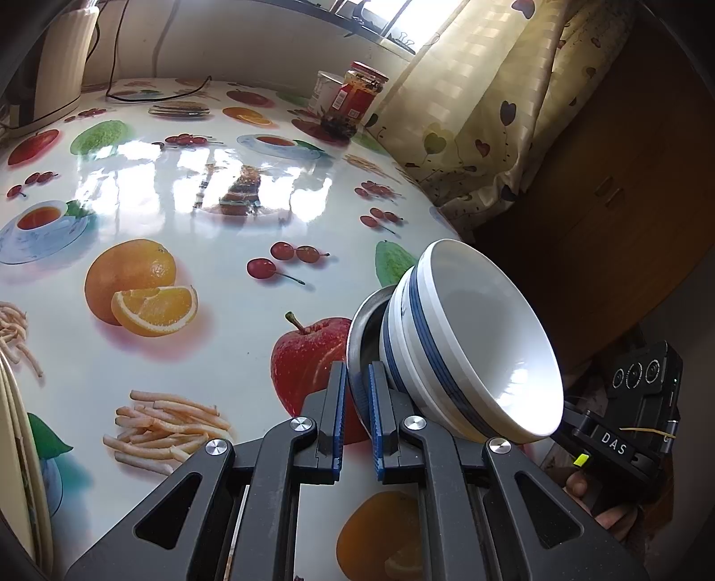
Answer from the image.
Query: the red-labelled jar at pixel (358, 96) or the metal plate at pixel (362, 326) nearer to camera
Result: The metal plate.
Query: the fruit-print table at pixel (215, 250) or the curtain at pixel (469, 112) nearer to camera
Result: The fruit-print table.
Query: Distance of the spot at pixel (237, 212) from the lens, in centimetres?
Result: 19.8 cm.
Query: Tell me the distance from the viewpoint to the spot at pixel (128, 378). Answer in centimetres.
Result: 9.8 cm.
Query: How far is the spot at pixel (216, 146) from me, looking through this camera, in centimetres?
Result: 23.6 cm.
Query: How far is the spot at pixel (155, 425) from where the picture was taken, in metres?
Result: 0.095 m.
